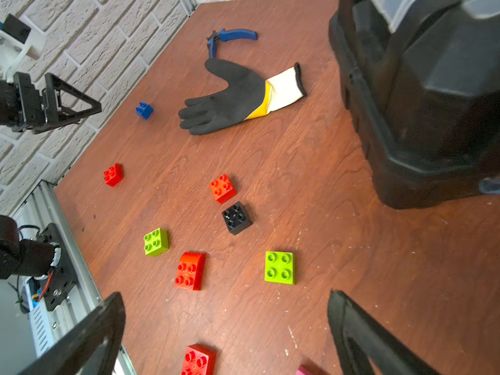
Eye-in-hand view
### Which lateral direction should the end effector move to get clear of the lime green brick near <279, 261>?
Left.

### Looking at this image, would you say the glove sits within 57 centimeters of the gripper's fingertips in a direct line? True or false?
True.

### Would carrying the glove to the lime green brick near <279, 261> move it farther from the camera or closer to the camera?
Closer.

### Up or down: where is the lime green brick near <279, 261> in the image relative to the glove?
Down.

